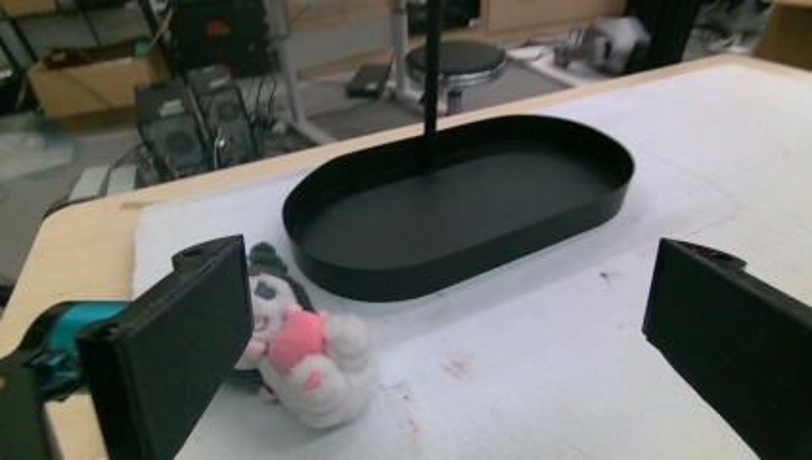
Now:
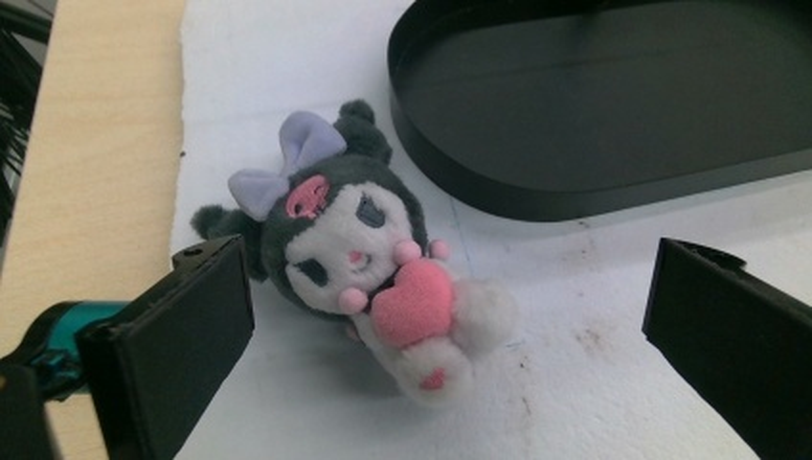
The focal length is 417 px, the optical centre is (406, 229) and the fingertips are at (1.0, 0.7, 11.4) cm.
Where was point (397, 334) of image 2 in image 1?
[284, 356]
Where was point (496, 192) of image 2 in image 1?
[372, 280]
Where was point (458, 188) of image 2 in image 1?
[345, 289]
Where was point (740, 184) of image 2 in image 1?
[542, 249]
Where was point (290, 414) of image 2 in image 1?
out of view
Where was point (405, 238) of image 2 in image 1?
[290, 303]
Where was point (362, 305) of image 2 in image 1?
[262, 350]
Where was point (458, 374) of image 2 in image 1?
[330, 373]
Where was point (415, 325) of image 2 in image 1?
[295, 345]
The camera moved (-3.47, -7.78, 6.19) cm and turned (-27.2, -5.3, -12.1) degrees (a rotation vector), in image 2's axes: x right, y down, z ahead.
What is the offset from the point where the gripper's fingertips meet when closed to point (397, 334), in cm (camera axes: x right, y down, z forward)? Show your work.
Same point in image 1: (284, 356)
Lens distortion: small
With the camera's turn undone = (284, 356) rotated by (27.2, 5.3, 12.1) degrees = (325, 131)
Shift in y = 131 − 334 = -203 px
Pixels from centre = 131 − 229 = -98 px
Depth = (focal length × move down − pixels from centre × move ahead) ÷ shift = (417 × (-7.78) − (-98) × 6.19) ÷ (-203) = (-3244.26 − (-606.62)) ÷ (-203) = -2637.64 ÷ (-203) = 13.0 cm
Right of the camera = (x − centre x) × depth ÷ focal length = (397 − 406) × 13.0 ÷ 417 = -0.3 cm
Down from the camera = (y − centre y) × depth ÷ focal length = (334 − 229) × 13.0 ÷ 417 = 3.3 cm
Offset = (right, down, depth) − fingertips = (-0.3, 3.3, 13.0) − (1.0, 0.7, 11.4) = (-1.3, 2.6, 1.6) cm
Would the fingertips close on that exact spot? no
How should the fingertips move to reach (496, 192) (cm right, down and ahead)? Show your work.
Same point in image 1: (372, 280)
Lens distortion: small
With the camera's turn undone = (372, 280) rotated by (27.2, 5.3, 12.1) degrees = (422, 72)
Shift in y = 72 − 192 = -120 px
Pixels from centre = 72 − 229 = -157 px
Depth = (focal length × move down − pixels from centre × move ahead) ÷ shift = (417 × (-7.78) − (-157) × 6.19) ÷ (-120) = (-3244.26 − (-971.83)) ÷ (-120) = -2272.43 ÷ (-120) = 18.9 cm
Right of the camera = (x − centre x) × depth ÷ focal length = (496 − 406) × 18.9 ÷ 417 = 4.1 cm
Down from the camera = (y − centre y) × depth ÷ focal length = (192 − 229) × 18.9 ÷ 417 = -1.7 cm
Offset = (right, down, depth) − fingertips = (4.1, -1.7, 18.9) − (1.0, 0.7, 11.4) = (3.1, -2.4, 7.5) cm
Would the fingertips close on that exact spot? no
